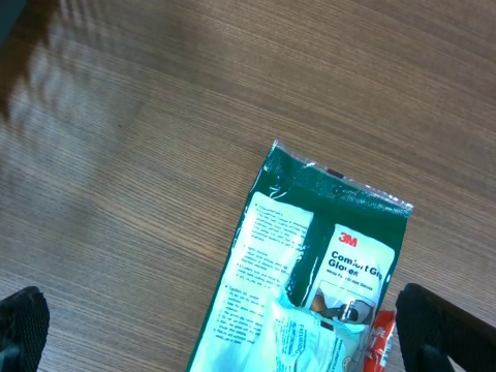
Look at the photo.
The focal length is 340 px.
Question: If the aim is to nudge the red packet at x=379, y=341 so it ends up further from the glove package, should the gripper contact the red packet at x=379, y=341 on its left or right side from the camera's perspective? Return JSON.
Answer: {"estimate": "left"}

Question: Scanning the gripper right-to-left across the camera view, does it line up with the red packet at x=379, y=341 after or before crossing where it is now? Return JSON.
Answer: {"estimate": "before"}

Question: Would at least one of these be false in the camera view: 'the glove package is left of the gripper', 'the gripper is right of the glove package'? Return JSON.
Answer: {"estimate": "yes"}

